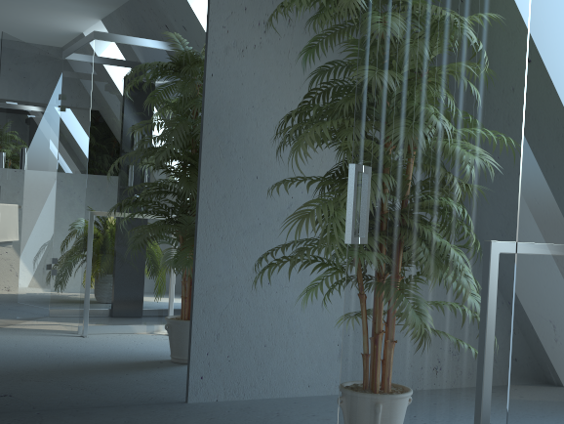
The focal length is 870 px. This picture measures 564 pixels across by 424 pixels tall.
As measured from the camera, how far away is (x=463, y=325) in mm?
1542

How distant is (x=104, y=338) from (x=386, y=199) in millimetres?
2566

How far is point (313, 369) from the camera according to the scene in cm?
436

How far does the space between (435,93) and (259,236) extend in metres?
2.69

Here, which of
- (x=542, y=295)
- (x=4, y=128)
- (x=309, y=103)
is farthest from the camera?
(x=4, y=128)

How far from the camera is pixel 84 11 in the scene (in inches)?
152

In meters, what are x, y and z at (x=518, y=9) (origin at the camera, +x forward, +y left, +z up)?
(1.51, -0.42, 0.36)

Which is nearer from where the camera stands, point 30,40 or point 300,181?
point 300,181

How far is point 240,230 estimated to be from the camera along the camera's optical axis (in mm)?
4174

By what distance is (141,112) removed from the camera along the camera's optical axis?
397cm

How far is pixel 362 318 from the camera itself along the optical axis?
5.37 feet

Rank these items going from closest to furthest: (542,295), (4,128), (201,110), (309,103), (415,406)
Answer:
(542,295)
(415,406)
(309,103)
(4,128)
(201,110)

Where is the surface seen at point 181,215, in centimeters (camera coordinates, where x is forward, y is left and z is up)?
(406, 47, -2)

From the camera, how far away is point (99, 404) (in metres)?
3.91

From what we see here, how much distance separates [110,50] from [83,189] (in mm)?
628

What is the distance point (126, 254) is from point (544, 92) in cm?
276

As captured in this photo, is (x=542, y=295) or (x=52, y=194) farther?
(x=52, y=194)

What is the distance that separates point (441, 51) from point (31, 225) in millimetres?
2607

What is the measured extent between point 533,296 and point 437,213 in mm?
228

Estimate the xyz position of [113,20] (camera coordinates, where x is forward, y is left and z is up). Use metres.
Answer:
(3.91, 0.75, 0.85)

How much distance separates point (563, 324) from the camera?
1454 mm

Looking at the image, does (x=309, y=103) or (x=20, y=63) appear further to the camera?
(x=20, y=63)

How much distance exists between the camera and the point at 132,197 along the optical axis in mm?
3962
